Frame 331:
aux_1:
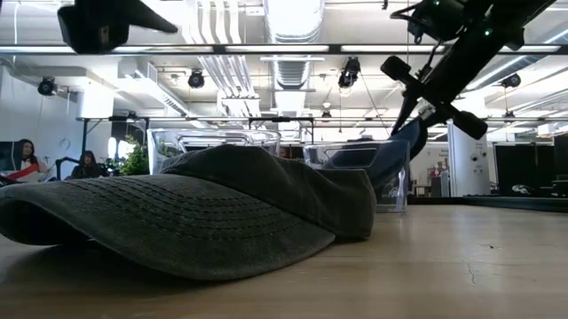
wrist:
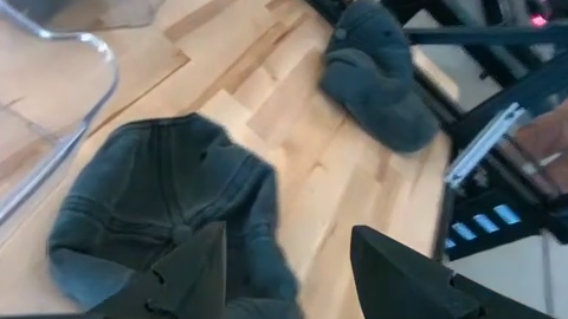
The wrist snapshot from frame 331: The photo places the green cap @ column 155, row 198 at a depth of 12.1 in.
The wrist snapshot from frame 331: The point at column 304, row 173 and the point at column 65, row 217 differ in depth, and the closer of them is the point at column 65, row 217.
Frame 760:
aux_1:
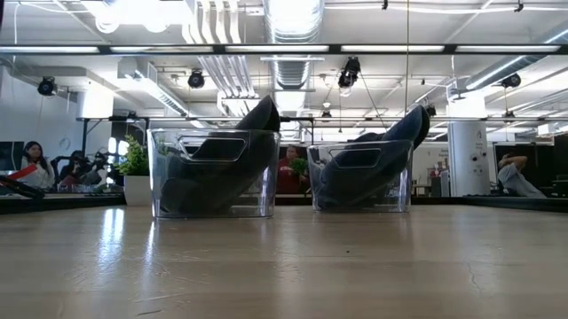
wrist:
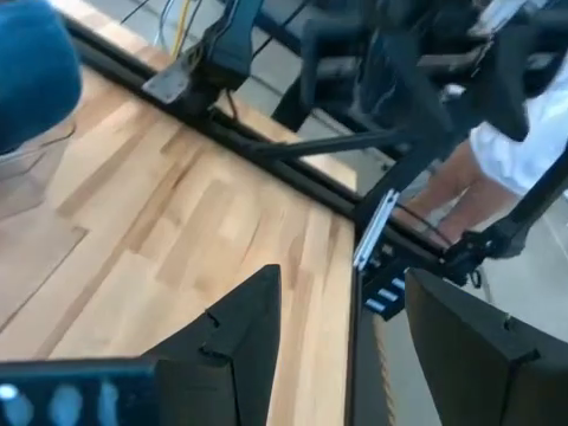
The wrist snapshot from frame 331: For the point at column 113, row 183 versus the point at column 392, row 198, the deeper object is the point at column 392, row 198.
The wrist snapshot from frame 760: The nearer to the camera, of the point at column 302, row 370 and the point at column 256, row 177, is the point at column 302, row 370.
